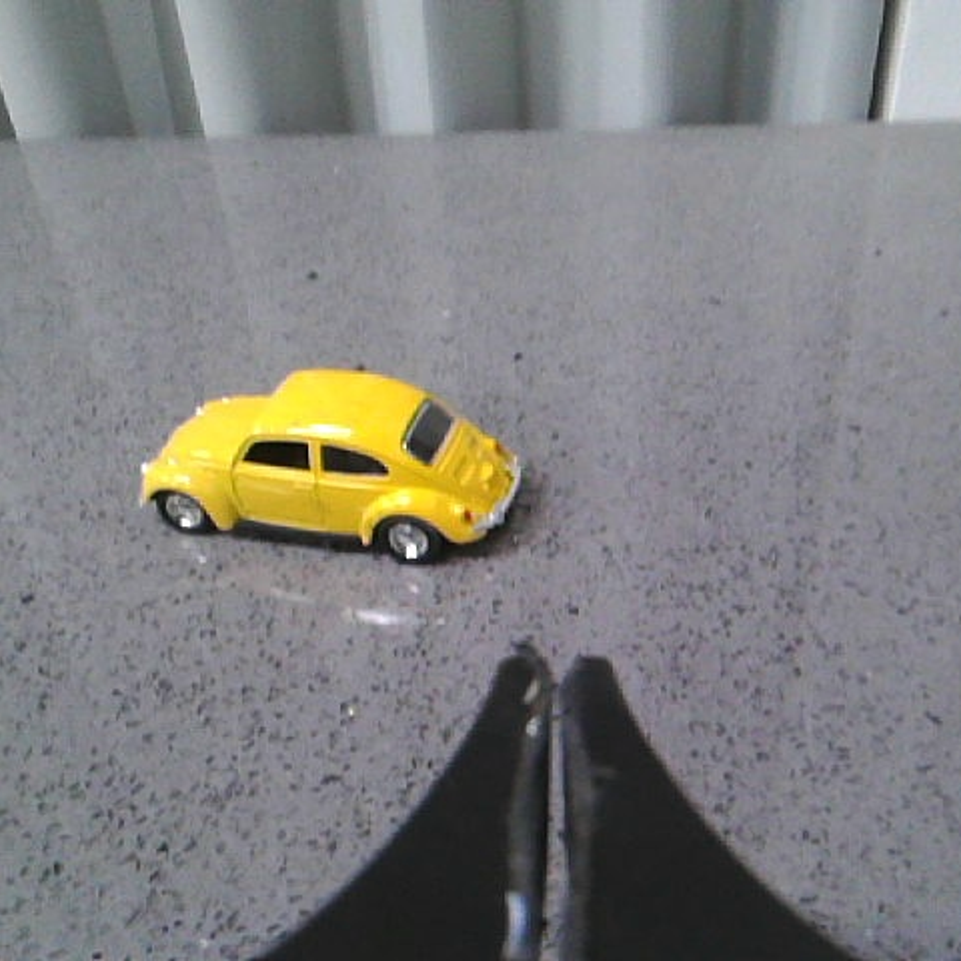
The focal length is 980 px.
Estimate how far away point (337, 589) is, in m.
0.27
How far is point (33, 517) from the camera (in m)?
0.30
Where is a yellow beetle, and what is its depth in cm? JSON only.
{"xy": [349, 451], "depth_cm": 26.9}
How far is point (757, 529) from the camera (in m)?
0.29
